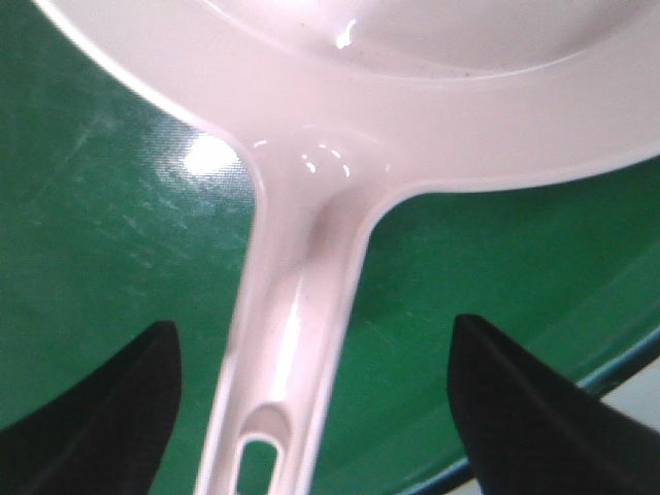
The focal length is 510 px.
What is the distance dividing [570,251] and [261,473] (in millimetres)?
193

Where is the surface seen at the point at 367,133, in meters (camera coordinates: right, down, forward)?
(0.014, -0.025, 0.137)

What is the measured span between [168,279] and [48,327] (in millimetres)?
72

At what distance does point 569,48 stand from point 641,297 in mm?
104

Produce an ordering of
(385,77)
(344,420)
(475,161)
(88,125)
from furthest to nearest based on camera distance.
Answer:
(344,420) > (88,125) > (385,77) > (475,161)

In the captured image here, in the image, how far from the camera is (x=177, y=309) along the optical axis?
0.23m

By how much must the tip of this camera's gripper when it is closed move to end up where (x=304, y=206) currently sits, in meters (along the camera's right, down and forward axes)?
(-0.003, -0.035, 0.009)

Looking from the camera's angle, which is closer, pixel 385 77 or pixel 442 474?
pixel 385 77

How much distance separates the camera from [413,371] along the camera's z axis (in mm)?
229

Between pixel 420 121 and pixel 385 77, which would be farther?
pixel 385 77

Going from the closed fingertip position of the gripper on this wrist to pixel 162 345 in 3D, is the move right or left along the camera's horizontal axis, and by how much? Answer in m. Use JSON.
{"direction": "left", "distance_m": 0.031}

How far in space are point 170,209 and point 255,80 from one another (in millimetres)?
87

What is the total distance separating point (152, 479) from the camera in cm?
10.0

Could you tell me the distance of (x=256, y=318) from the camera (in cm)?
13.3

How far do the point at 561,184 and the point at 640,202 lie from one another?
1.13 inches

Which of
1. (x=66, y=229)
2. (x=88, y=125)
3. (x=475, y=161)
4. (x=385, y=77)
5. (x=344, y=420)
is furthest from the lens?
(x=344, y=420)

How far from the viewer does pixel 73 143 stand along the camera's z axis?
0.20 meters

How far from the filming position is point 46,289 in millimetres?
238

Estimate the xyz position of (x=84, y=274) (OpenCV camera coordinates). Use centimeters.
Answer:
(-10.3, 2.2, 23.1)

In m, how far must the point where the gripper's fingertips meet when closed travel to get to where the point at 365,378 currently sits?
0.12

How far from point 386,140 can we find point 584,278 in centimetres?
11.6

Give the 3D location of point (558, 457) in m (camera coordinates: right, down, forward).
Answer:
(0.036, 0.034, 0.076)

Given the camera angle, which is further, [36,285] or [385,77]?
[36,285]

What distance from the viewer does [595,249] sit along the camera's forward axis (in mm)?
193

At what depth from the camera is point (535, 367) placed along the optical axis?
9.4 centimetres

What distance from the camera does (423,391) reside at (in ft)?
0.76

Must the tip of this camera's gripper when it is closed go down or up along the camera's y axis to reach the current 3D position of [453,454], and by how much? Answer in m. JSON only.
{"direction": "down", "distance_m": 0.081}
